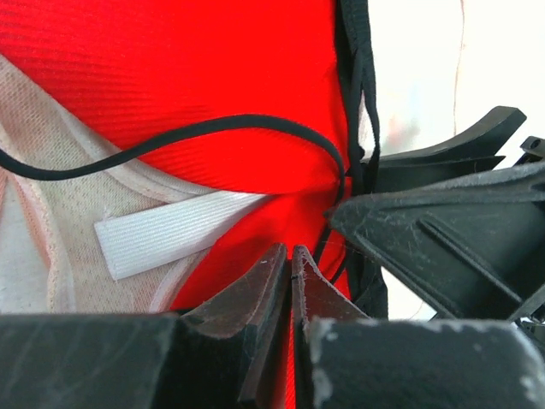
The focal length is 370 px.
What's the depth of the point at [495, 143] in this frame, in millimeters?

Approximately 195 millimeters.

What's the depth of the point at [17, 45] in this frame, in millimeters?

Approximately 108 millimeters.

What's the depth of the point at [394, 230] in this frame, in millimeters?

Approximately 144 millimeters.

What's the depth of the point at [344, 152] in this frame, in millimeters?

Approximately 191 millimeters.

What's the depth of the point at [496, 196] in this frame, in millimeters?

Approximately 132 millimeters.

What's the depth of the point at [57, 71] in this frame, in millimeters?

Approximately 114 millimeters.

